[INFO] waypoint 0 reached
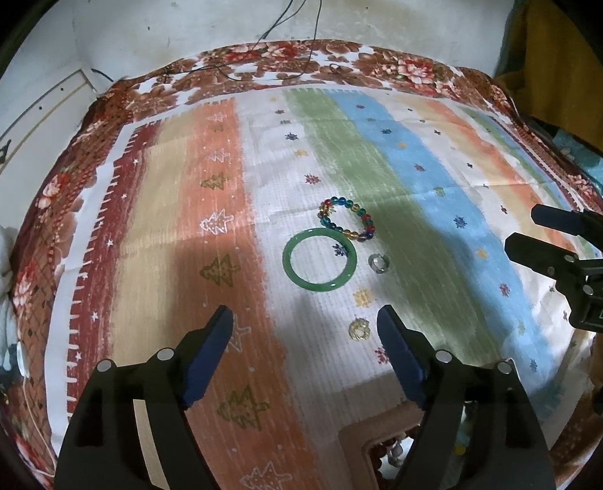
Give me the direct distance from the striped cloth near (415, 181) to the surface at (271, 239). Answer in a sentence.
distance from the striped cloth near (415, 181) to the surface at (271, 239) is roughly 238 millimetres
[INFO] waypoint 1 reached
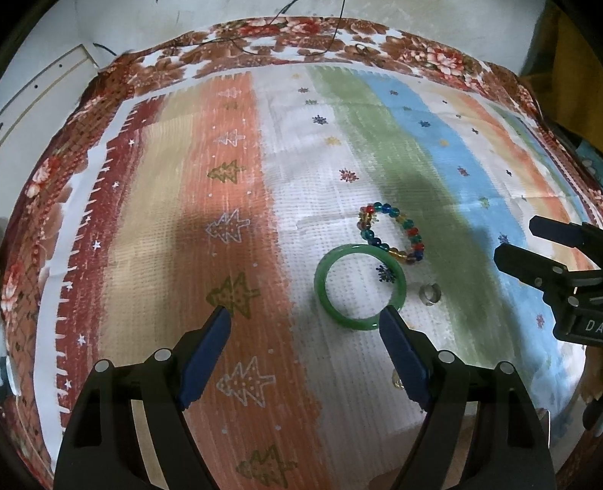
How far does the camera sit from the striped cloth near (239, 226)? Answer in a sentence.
The striped cloth near (239, 226) lies at roughly 210 millimetres from the camera.
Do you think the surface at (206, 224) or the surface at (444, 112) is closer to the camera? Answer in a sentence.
Of the surface at (206, 224) and the surface at (444, 112), the lower depth value goes to the surface at (206, 224).
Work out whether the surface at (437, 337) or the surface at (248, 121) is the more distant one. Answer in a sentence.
Between the surface at (248, 121) and the surface at (437, 337), the one that lies farther from the camera is the surface at (248, 121).
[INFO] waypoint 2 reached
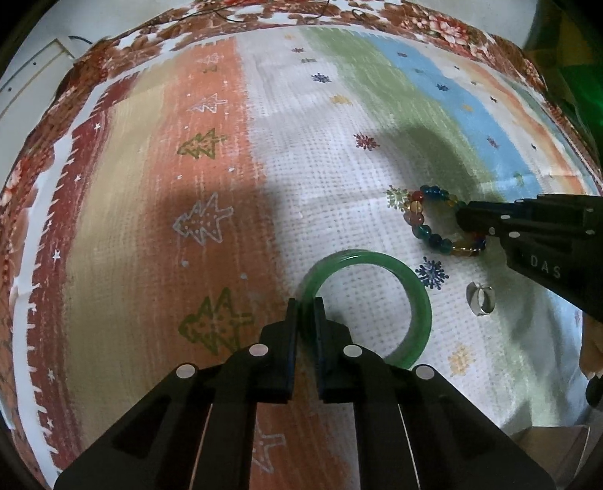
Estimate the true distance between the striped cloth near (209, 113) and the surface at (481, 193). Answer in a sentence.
The estimated distance from the surface at (481, 193) to the striped cloth near (209, 113) is 262 millimetres.
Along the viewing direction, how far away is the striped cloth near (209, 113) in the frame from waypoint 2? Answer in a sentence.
The camera is separated from the striped cloth near (209, 113) in the frame from waypoint 2 by 185 millimetres.
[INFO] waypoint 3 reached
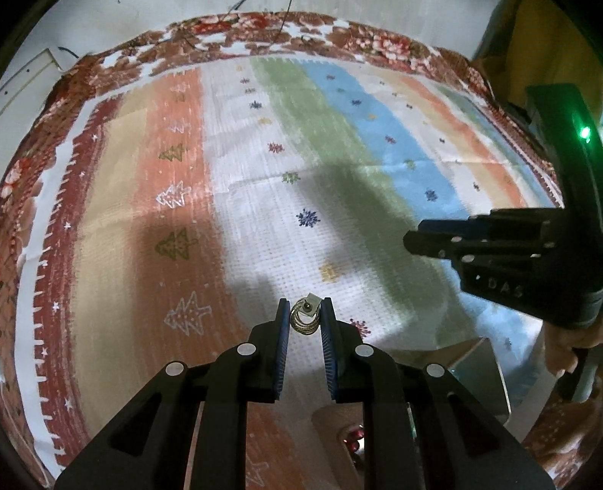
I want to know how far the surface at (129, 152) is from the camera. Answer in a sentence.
The range from the camera to the surface at (129, 152) is 248 millimetres.
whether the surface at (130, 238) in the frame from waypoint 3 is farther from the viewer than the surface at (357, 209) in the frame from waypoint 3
no
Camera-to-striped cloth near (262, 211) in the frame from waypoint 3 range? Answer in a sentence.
The distance from the camera to the striped cloth near (262, 211) in the frame from waypoint 3 is 233 millimetres.
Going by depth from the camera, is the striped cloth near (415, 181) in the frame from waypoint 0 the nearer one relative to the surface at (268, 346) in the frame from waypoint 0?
no
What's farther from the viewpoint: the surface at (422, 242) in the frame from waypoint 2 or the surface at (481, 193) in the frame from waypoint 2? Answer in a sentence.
Checking the surface at (422, 242) in the frame from waypoint 2 against the surface at (481, 193) in the frame from waypoint 2, the farther from the camera turns out to be the surface at (481, 193) in the frame from waypoint 2.
